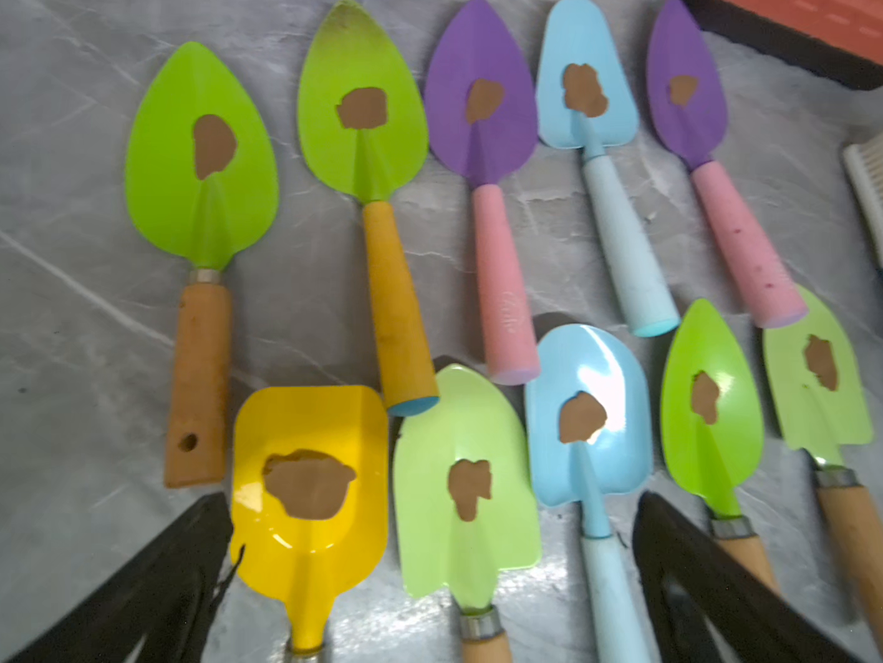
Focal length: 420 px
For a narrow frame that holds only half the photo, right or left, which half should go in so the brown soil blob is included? Left.
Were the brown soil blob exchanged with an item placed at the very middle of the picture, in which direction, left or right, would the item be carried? Left.
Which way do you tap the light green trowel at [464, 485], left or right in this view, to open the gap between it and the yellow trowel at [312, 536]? Right.
